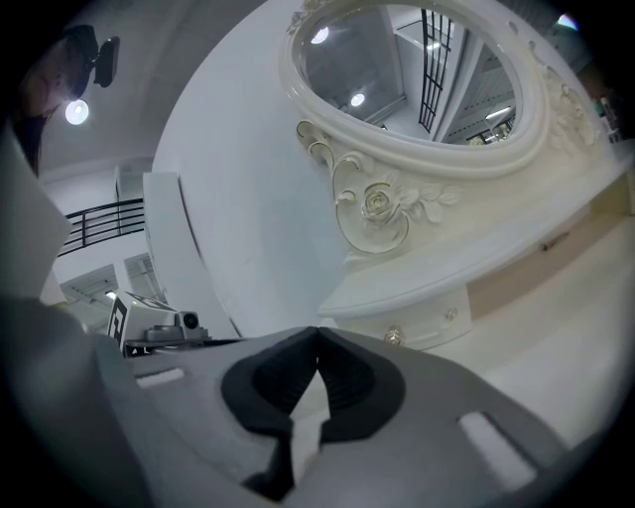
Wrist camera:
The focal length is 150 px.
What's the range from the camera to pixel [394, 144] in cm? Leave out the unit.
18.5
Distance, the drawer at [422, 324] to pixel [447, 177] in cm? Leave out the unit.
21.3
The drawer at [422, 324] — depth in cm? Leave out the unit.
13.5
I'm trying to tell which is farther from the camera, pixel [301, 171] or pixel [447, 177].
pixel [301, 171]
